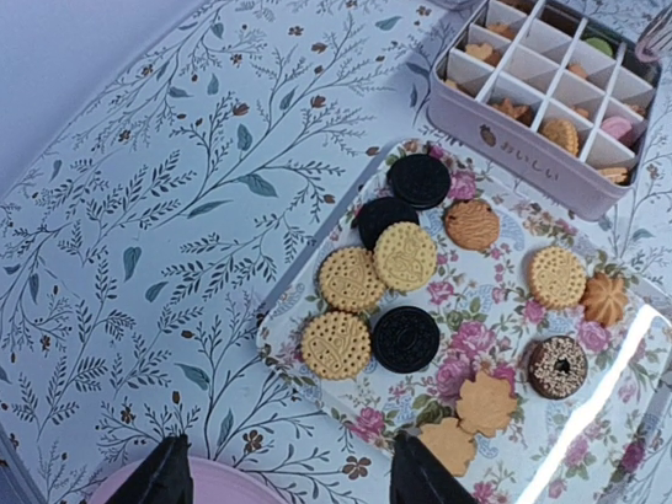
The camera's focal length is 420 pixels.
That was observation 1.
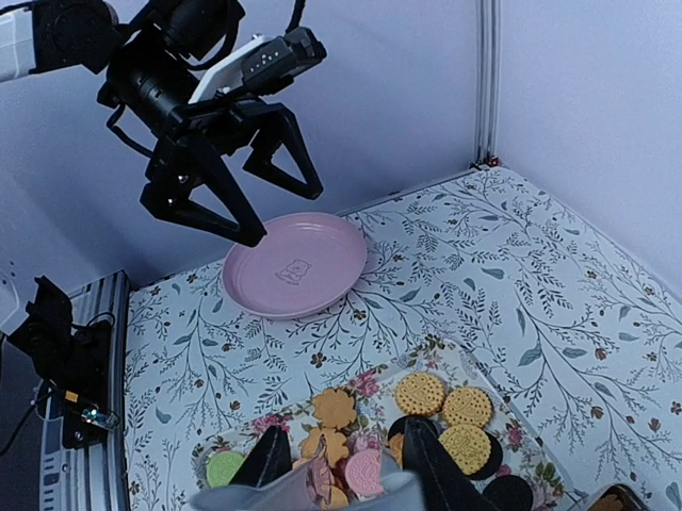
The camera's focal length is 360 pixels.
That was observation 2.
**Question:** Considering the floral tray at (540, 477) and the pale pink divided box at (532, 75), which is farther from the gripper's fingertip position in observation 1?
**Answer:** pale pink divided box

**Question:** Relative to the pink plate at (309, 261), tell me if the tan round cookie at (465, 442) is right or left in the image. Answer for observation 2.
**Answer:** right

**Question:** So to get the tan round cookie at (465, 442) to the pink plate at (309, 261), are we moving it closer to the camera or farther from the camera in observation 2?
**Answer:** farther

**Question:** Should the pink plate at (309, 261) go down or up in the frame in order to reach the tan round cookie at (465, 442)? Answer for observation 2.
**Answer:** down

